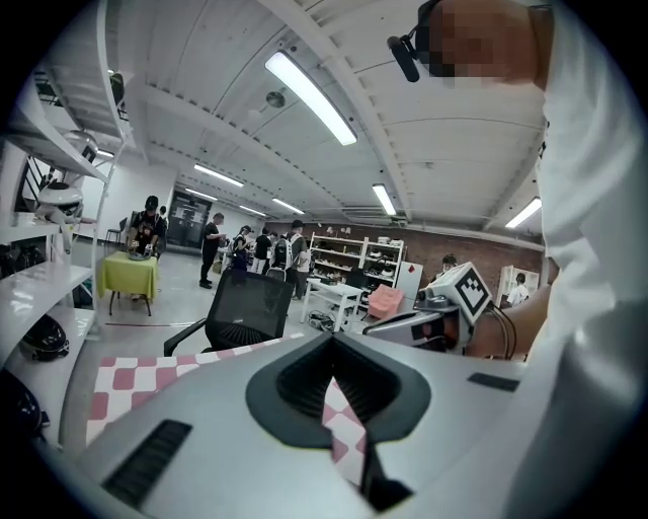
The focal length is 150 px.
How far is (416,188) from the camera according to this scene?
2.59 metres

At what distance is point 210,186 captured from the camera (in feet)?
14.15

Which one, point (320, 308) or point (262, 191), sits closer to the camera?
point (320, 308)

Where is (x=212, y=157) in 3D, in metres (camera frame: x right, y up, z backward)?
(-2.672, 2.370, -2.683)

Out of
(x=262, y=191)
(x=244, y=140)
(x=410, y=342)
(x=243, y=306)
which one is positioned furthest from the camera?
(x=262, y=191)

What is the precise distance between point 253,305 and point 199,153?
397.8 cm

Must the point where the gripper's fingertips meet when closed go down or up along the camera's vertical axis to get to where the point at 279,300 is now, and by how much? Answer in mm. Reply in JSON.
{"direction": "down", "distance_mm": 199}

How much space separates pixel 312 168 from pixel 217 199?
3.94 m

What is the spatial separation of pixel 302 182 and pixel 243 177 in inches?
73.89

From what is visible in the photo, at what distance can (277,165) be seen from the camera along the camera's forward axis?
106.21 inches

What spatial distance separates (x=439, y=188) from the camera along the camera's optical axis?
2314 mm

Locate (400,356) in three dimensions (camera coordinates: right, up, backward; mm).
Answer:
(36, -48, -64)

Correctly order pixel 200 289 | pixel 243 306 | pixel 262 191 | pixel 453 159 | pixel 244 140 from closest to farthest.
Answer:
pixel 243 306 < pixel 453 159 < pixel 244 140 < pixel 200 289 < pixel 262 191

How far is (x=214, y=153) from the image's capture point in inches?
98.94

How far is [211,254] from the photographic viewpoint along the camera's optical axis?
2.88m

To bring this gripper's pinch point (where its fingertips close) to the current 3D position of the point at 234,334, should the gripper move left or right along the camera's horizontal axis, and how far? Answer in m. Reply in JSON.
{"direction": "left", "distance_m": 0.564}

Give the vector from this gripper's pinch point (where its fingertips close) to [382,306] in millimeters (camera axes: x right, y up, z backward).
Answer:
(1164, -954, -2954)

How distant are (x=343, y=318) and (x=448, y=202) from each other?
3312 mm

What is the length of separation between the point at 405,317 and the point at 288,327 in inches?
92.98

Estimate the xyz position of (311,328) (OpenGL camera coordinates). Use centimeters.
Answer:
(-25.6, -115.6, -239.7)

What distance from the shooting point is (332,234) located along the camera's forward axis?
4912 millimetres

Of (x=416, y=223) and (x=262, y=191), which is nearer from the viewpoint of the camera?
(x=416, y=223)

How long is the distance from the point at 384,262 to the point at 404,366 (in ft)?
13.10

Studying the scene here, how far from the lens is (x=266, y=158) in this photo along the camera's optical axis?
2483 mm

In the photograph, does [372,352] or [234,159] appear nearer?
[372,352]

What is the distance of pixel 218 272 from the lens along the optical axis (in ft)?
13.52

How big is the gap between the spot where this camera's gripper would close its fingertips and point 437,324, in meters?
0.16
